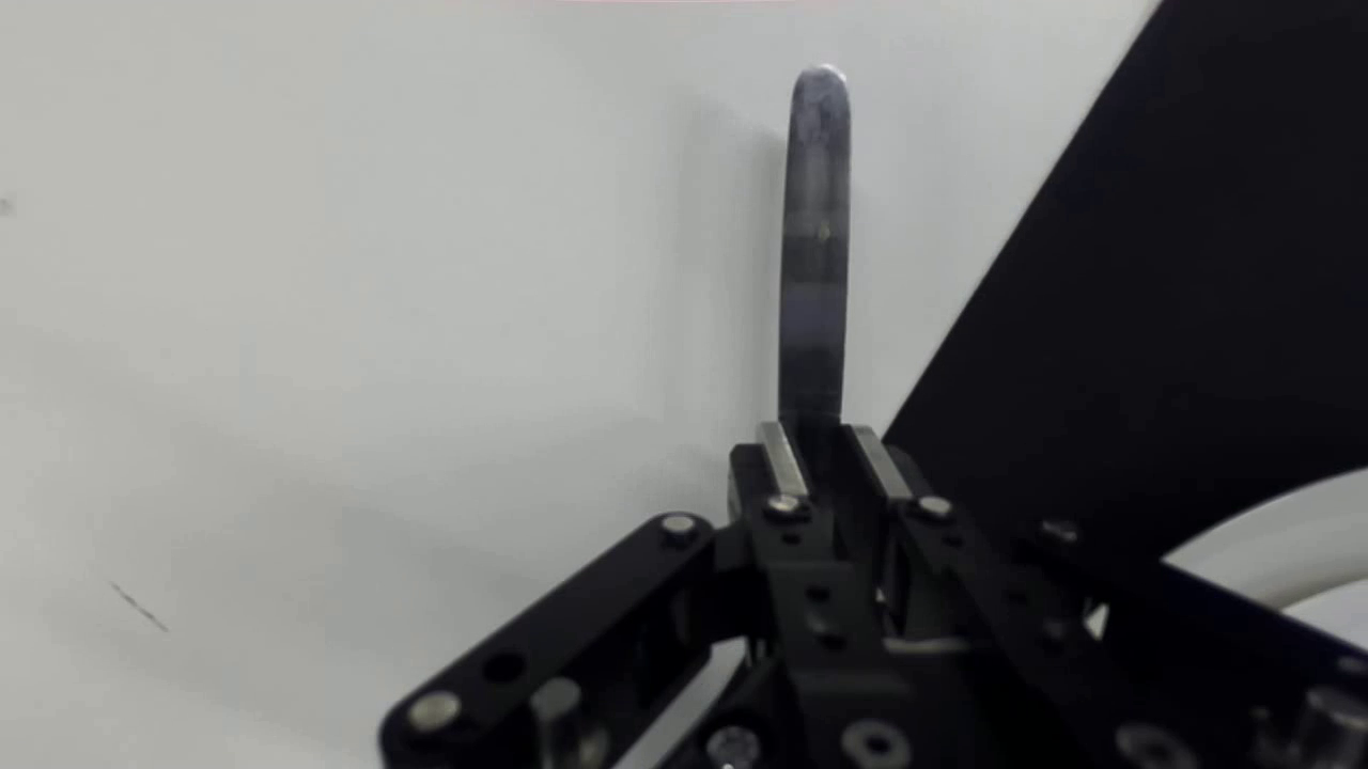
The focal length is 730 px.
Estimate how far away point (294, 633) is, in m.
0.216
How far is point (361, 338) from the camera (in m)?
0.194
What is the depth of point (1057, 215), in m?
0.182
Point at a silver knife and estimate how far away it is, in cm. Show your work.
Pixel: (815, 256)
Edges: (809, 416), (821, 66)
Apparent size = sqrt((821 - 809)^2 + (416 - 66)^2) = 350 px
True size: about 7.7 cm
Distance = focal length * true size / apparent size = 730 * 7.7 / 350 = 16.1 cm
